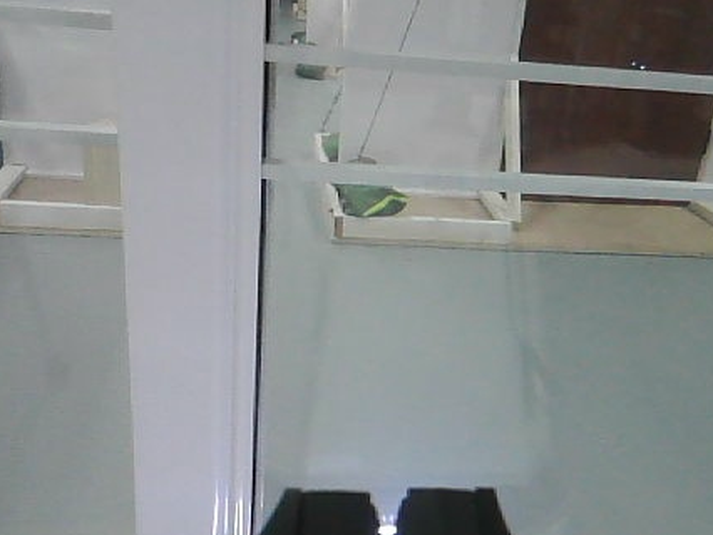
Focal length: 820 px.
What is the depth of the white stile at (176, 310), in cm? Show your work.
Physical span ≈ 7.9 cm
Edge pixels: (126, 310), (256, 310)
Apparent span = 256 - 126 = 130 px
Depth = focal length * physical span / apparent span = 820 * 7.9 / 130 = 49.8 cm
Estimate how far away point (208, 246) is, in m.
0.490
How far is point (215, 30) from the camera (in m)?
0.438
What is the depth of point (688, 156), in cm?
52.5
